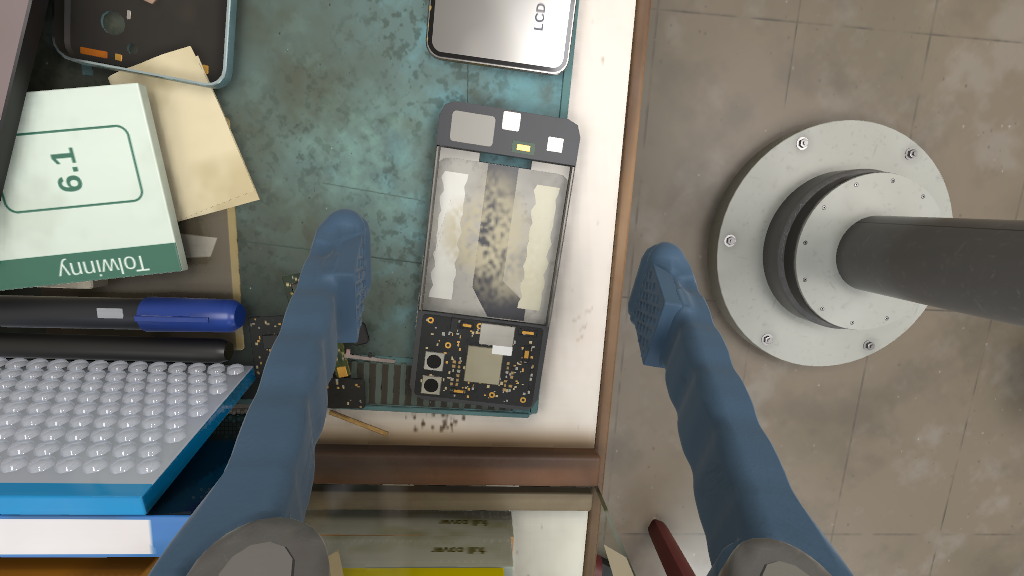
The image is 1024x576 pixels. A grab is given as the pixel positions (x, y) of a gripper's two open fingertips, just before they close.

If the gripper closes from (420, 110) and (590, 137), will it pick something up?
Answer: No

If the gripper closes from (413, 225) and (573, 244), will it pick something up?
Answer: Yes

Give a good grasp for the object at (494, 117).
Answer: [[407, 261], [569, 279]]

